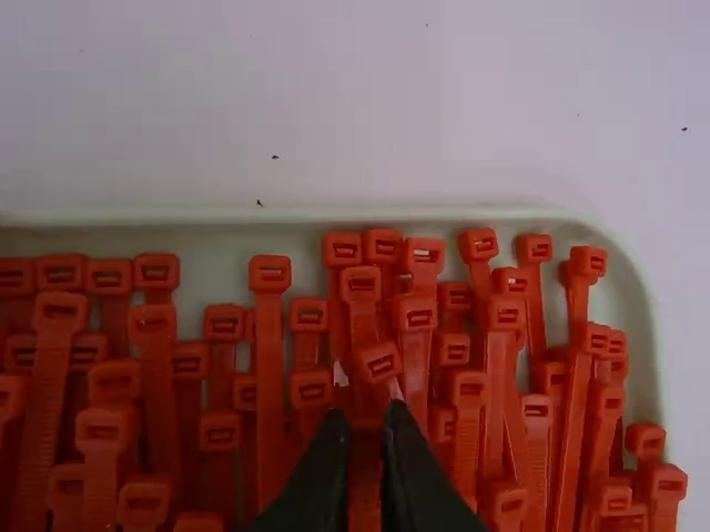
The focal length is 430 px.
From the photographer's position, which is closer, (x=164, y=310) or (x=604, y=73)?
(x=164, y=310)

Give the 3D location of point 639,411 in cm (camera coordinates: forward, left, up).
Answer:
(12.8, -8.2, -4.2)

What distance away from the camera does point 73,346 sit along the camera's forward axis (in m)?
0.089

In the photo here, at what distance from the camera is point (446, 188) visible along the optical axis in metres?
0.128

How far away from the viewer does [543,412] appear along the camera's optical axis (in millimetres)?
116

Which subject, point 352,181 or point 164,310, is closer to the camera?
point 164,310

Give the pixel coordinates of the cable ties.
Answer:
[269, 367]

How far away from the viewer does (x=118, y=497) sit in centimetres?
8.5

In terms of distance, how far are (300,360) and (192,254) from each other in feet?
0.117

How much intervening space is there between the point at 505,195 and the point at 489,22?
57mm

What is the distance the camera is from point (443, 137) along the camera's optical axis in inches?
5.07

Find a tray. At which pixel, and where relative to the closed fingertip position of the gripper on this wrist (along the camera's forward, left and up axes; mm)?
[201,243], offset (7, 39, 41)

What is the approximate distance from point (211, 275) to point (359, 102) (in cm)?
6.3

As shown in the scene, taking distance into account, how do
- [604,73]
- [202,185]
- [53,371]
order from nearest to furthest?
[53,371] → [202,185] → [604,73]

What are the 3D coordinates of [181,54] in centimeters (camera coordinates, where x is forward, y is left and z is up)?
(11.0, 4.7, 5.5)

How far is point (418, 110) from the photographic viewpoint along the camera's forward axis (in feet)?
0.418

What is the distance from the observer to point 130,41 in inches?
4.19

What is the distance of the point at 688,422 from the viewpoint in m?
0.146

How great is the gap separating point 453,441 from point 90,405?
0.260ft
